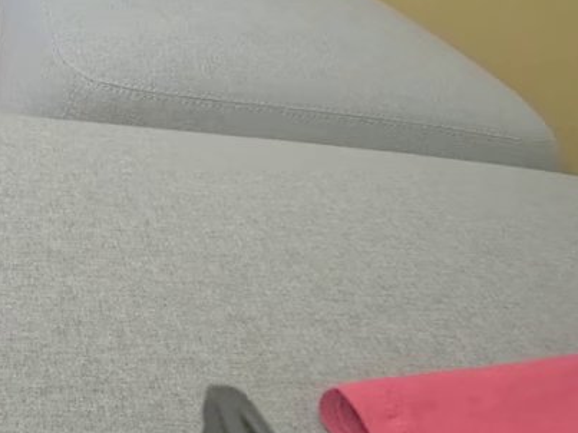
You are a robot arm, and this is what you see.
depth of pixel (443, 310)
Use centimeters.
Close to 33.2 centimeters.

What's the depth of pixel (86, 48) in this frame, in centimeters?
It's roughly 69.4 centimeters from the lens.

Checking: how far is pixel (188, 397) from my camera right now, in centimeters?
Around 23.3 centimeters.

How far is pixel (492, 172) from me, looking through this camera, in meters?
0.544 meters.

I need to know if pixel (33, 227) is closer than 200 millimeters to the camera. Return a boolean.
false

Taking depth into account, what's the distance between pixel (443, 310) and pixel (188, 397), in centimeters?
It comes to 13.9 centimeters.

